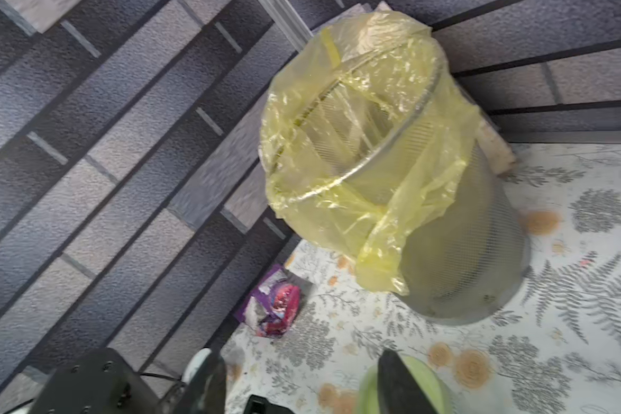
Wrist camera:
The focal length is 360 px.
the yellow bag at pixel x=371, y=122 lateral displacement:
103 millimetres to the right
TCP to the yellow bag at pixel x=371, y=122 along tool axis:
419 millimetres
